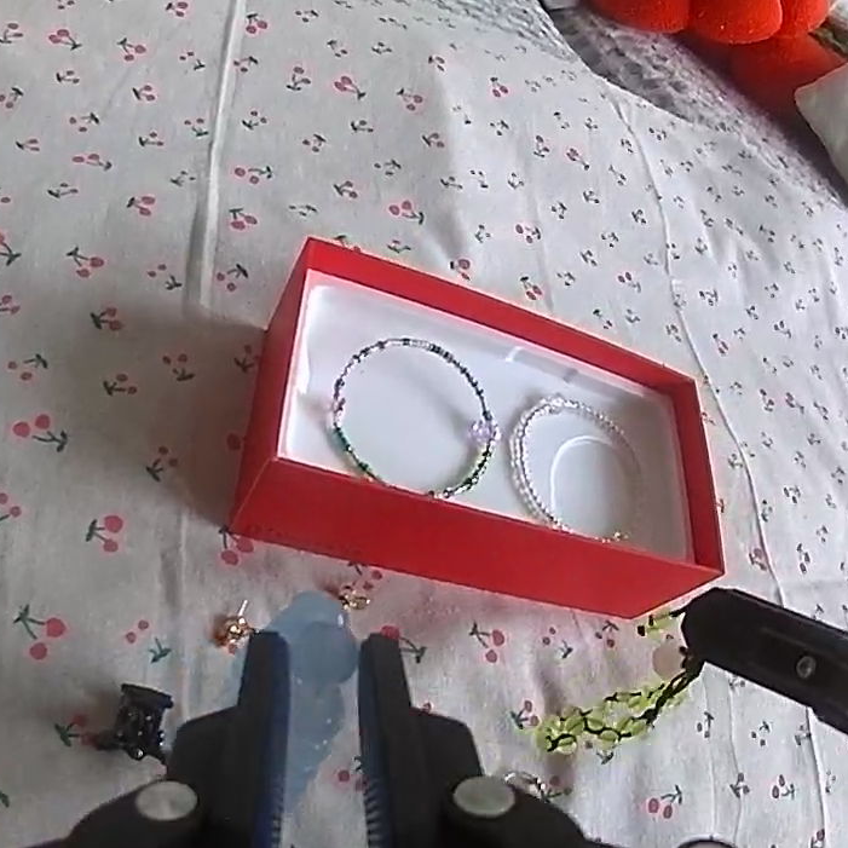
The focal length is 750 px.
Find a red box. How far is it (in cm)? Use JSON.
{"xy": [300, 503], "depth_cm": 23.1}
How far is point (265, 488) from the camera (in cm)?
22.6
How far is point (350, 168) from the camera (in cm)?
36.0
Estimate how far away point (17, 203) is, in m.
0.28
